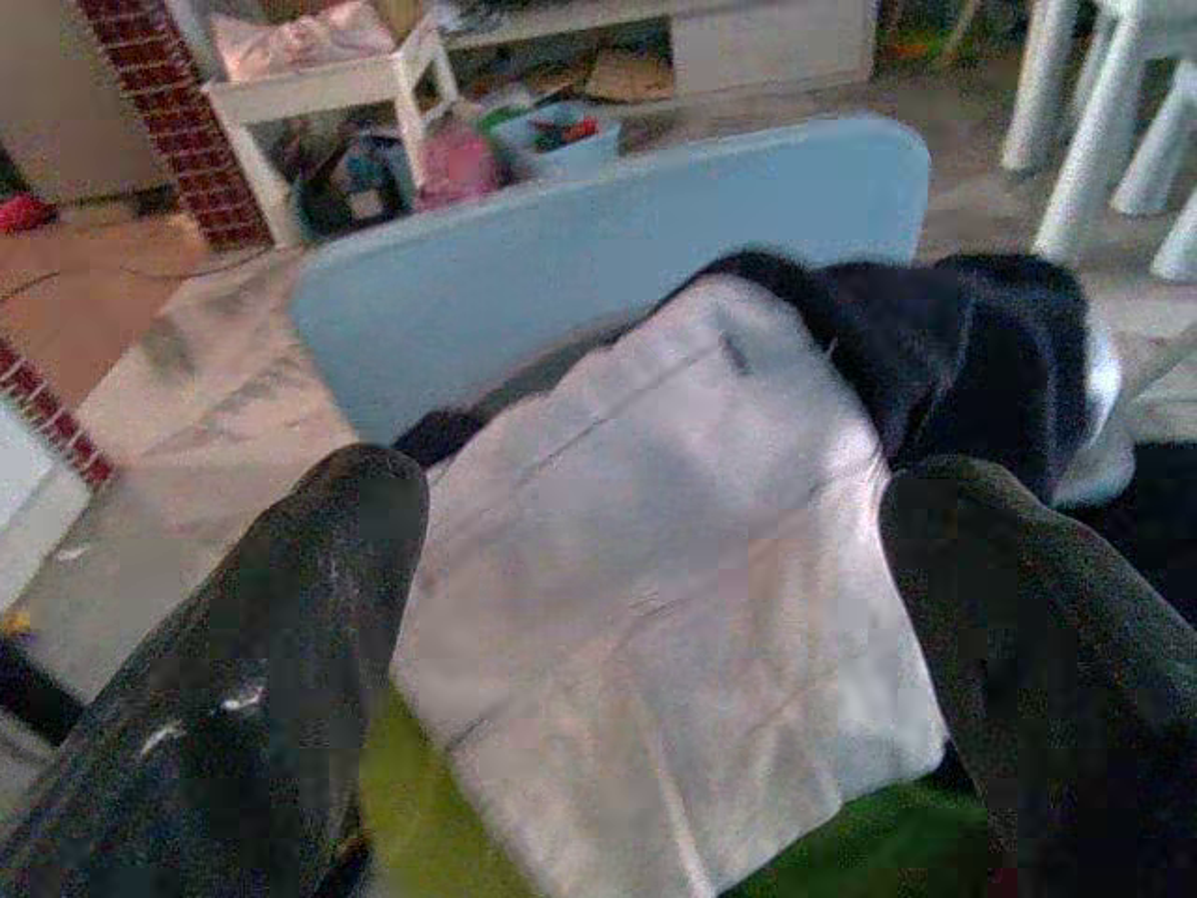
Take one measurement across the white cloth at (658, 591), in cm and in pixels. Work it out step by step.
Actual size ≈ 12.3 cm
Opposite edges: (535, 397), (808, 829)
Size in the image = √((808 − 535)² + (829 − 397)²) = 511 px
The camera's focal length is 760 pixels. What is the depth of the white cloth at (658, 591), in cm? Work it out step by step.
Distance = focal length × actual size / size in the image = 760 × 12.3 / 511 = 18.3 cm
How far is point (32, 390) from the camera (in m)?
1.227
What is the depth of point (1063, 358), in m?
0.216
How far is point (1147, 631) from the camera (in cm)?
6.2
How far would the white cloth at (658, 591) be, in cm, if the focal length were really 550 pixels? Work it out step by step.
Distance = focal length × actual size / size in the image = 550 × 12.3 / 511 = 13.2 cm
